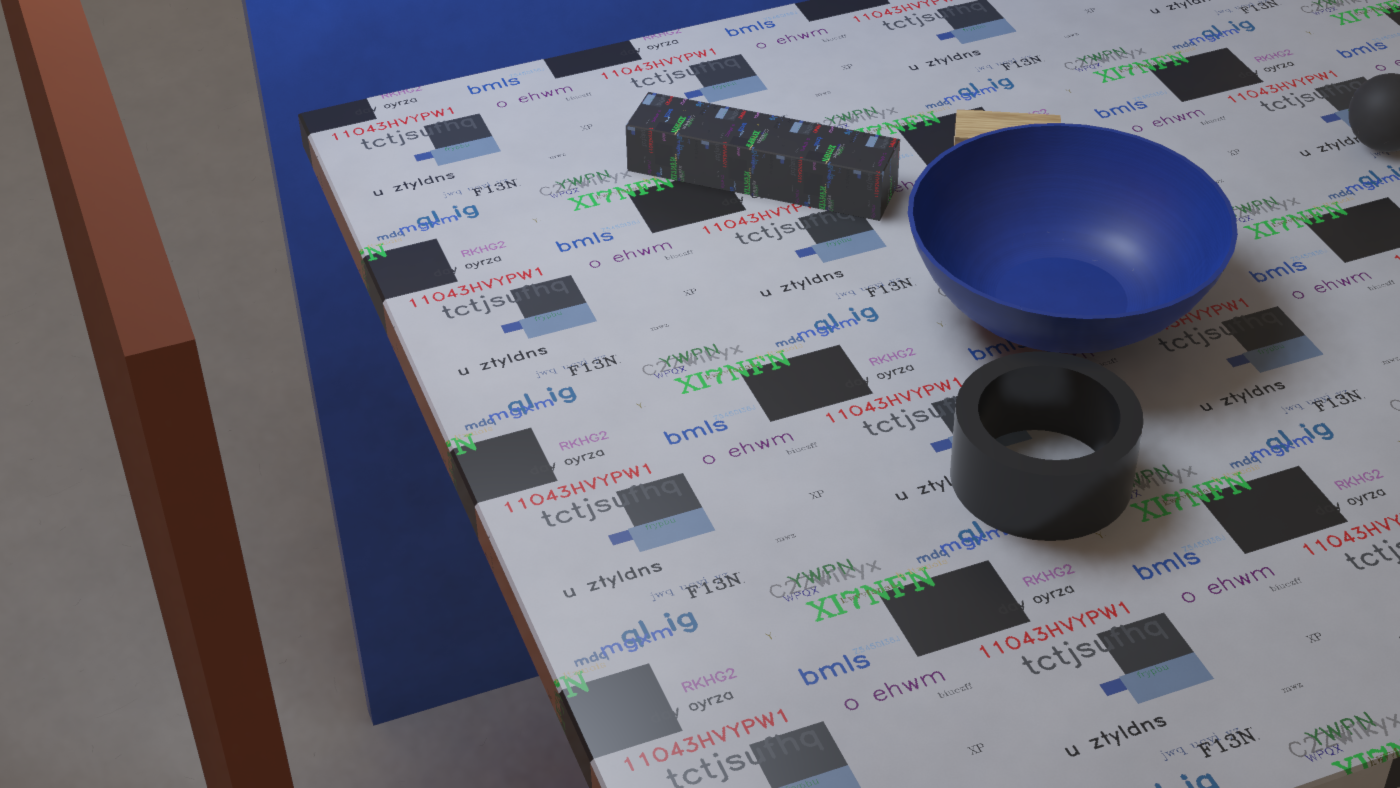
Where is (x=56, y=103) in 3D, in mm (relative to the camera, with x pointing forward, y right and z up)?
(704, -210, 95)

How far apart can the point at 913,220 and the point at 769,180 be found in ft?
0.48

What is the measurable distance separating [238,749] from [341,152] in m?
0.77

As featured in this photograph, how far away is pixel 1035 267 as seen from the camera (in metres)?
1.32

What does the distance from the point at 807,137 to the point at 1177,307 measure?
0.936 ft

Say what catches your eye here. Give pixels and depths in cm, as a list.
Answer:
- box [763,155]: 136.7 cm

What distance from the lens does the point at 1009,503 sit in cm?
114.4

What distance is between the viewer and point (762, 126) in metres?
1.39

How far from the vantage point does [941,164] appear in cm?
130.8

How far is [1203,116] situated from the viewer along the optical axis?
1.45m

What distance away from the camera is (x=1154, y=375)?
4.113 feet

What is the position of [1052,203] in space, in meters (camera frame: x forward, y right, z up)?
(1.342, 0.219, 0.118)

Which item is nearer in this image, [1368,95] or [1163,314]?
[1163,314]

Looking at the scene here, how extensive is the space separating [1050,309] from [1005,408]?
0.378 feet

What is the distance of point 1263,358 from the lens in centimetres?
126.4

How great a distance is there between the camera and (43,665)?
208.2 cm

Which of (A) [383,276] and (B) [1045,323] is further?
(A) [383,276]

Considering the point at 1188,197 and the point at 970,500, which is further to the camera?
the point at 1188,197
